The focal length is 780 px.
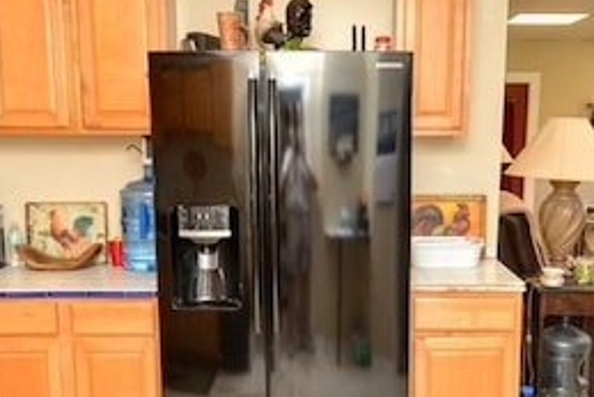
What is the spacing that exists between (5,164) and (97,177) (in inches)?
16.6

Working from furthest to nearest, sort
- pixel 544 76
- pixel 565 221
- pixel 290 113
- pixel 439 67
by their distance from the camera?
pixel 544 76
pixel 565 221
pixel 439 67
pixel 290 113

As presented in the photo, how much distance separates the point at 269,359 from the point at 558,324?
1.92 m

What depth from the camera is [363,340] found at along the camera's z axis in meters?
2.80

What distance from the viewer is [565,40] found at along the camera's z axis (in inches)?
302

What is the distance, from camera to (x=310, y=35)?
354 cm

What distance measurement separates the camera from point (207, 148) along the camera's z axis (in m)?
2.75

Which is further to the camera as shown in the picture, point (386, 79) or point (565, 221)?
point (565, 221)

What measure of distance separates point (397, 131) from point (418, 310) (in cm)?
76

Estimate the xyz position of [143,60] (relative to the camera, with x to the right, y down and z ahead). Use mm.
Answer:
(-620, -550, 3268)

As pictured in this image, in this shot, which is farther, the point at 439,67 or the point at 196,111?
the point at 439,67

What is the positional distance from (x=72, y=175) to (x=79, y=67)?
60 cm

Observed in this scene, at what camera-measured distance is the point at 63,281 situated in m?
3.20

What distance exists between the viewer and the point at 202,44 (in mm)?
3091

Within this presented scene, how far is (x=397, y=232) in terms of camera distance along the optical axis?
9.09ft

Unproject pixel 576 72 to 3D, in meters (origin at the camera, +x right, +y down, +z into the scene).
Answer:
(2.75, -1.22, 7.71)

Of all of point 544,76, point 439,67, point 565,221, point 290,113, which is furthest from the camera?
point 544,76

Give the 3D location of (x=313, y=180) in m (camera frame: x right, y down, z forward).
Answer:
(0.06, -0.06, 2.74)

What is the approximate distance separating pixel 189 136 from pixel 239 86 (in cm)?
25

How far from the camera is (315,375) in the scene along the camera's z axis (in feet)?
9.21

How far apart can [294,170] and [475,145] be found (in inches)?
49.6

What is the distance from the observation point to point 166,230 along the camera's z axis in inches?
110

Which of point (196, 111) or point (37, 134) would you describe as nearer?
point (196, 111)
